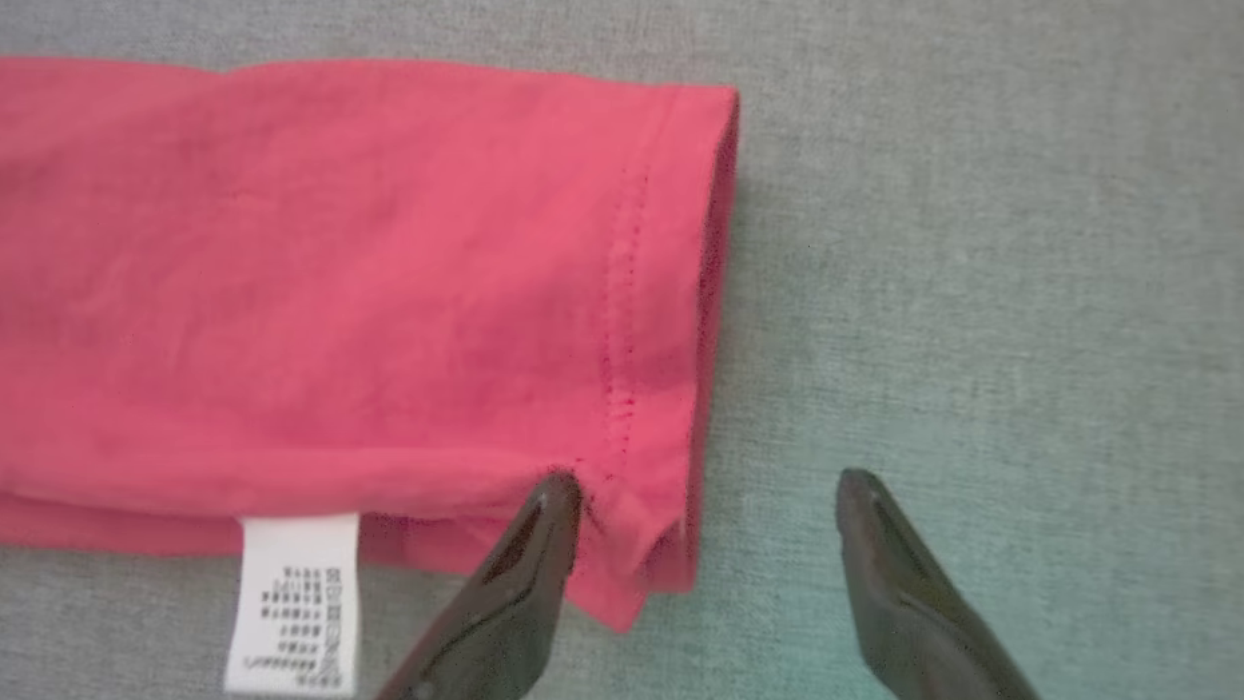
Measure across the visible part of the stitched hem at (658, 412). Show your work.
True span ≈ 9.7 cm
Endpoints: (640, 591), (691, 88)
Span in the image = sqrt((691 - 640)^2 + (591 - 88)^2) = 506 px
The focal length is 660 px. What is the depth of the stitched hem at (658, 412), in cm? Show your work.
Depth = focal length * true span / span in the image = 660 * 9.7 / 506 = 12.7 cm
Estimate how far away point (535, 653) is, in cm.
8.6
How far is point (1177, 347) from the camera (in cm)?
13.9
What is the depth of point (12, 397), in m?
0.13
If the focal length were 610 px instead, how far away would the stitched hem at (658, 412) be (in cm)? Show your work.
Depth = focal length * true span / span in the image = 610 * 9.7 / 506 = 11.7 cm
